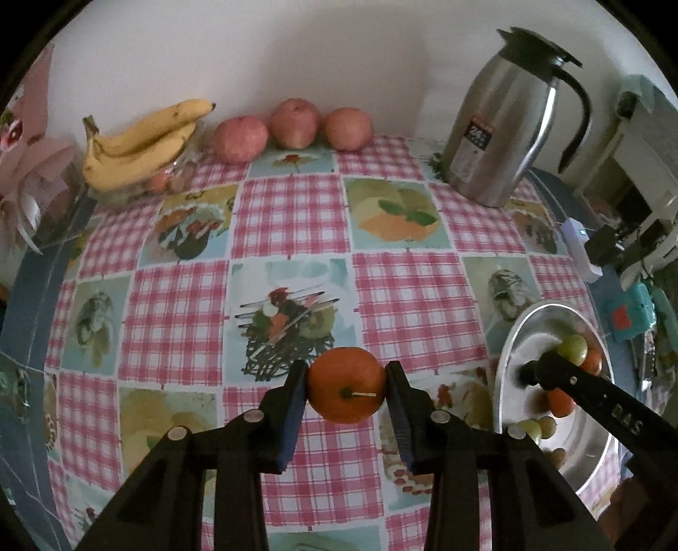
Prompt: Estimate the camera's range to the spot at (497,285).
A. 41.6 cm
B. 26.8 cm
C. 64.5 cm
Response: B

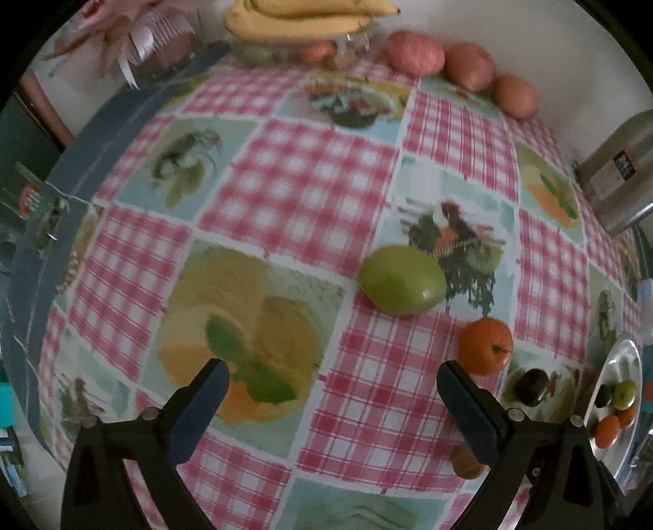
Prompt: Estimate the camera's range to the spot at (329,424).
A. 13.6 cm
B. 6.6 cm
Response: A

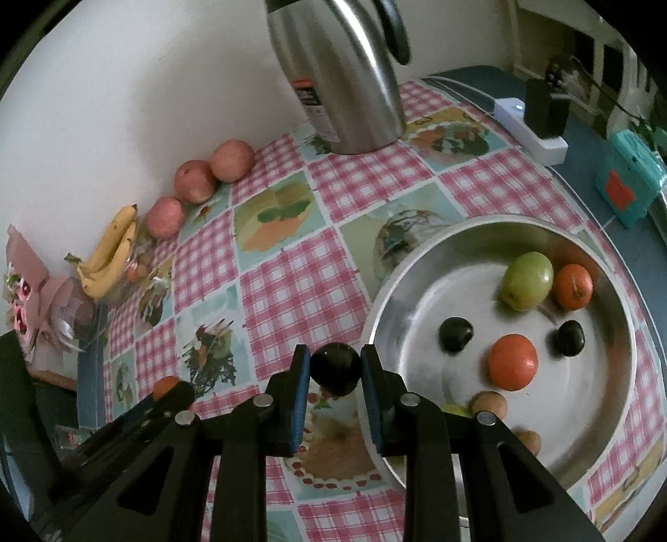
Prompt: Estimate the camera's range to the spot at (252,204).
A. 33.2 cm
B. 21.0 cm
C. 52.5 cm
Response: A

